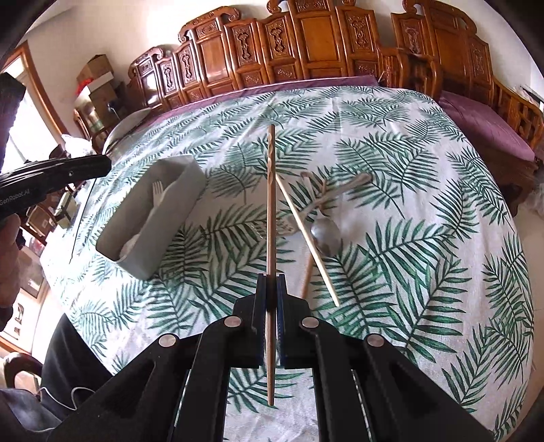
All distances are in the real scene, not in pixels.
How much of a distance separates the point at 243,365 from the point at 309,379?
0.381 ft

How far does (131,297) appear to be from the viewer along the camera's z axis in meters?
0.236

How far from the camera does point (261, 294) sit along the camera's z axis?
0.101m

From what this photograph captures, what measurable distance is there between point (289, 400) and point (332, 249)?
0.505 ft

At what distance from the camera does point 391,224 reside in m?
0.211

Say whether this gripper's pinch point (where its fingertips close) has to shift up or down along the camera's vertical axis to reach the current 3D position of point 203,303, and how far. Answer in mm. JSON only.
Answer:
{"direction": "down", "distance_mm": 44}

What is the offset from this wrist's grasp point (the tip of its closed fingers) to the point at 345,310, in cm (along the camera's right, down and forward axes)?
(6.7, 3.7, 4.3)

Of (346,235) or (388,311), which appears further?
(346,235)

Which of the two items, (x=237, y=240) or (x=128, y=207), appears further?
(x=128, y=207)

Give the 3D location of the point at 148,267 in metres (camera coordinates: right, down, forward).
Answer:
(-0.163, 0.050, 0.241)

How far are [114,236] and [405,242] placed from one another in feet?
1.381

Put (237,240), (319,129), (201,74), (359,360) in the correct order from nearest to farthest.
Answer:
1. (359,360)
2. (237,240)
3. (319,129)
4. (201,74)

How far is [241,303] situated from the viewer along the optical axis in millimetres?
94

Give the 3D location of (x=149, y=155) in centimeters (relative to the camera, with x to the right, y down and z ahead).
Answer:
(-37.3, -22.9, 53.7)

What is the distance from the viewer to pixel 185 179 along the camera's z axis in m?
0.286

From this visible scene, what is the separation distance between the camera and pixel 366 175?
264 millimetres

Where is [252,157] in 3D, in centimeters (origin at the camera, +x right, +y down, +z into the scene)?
(-3.2, -12.8, 35.6)

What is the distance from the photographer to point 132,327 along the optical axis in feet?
0.681

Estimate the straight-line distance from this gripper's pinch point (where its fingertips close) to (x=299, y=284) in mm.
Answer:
77

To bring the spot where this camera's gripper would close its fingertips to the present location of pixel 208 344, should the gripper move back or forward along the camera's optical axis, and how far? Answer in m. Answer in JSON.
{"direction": "back", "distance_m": 0.064}

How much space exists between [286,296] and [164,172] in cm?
36.4

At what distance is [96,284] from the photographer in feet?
0.890

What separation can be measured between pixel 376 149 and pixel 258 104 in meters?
0.398

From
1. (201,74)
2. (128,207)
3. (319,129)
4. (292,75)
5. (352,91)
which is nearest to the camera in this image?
(128,207)

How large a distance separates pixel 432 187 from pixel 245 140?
0.350 metres

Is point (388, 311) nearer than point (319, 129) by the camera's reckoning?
Yes

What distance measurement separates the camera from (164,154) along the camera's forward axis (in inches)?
19.38
